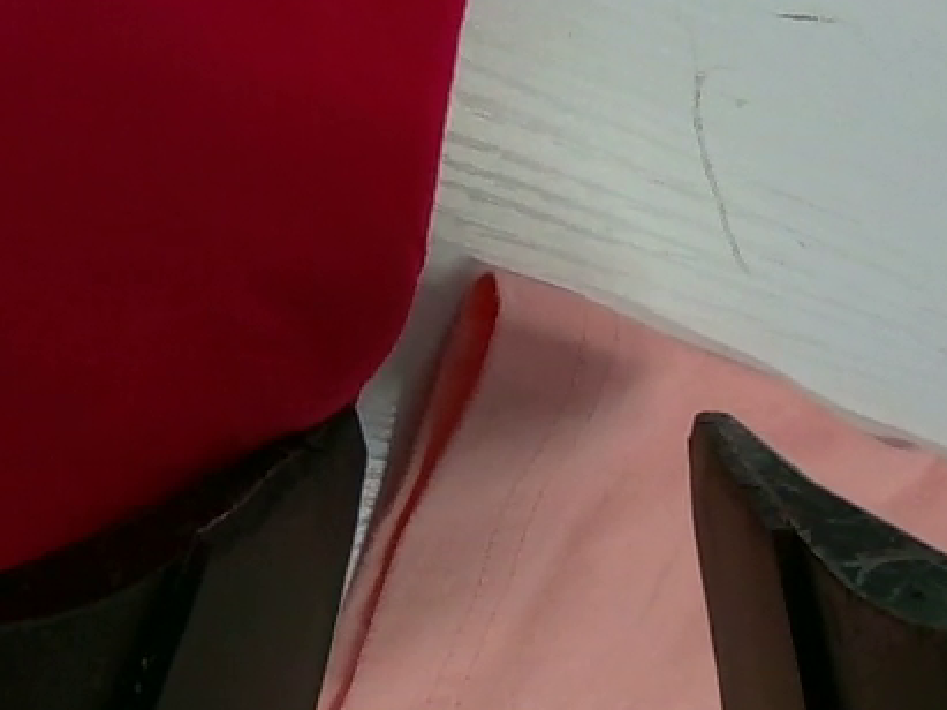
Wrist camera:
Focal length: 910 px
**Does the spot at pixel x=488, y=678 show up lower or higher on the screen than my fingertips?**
Lower.

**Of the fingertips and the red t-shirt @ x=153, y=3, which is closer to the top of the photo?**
The red t-shirt @ x=153, y=3.

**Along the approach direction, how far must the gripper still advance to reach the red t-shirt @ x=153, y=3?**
1.5 centimetres.

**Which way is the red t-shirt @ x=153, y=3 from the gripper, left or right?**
Left.

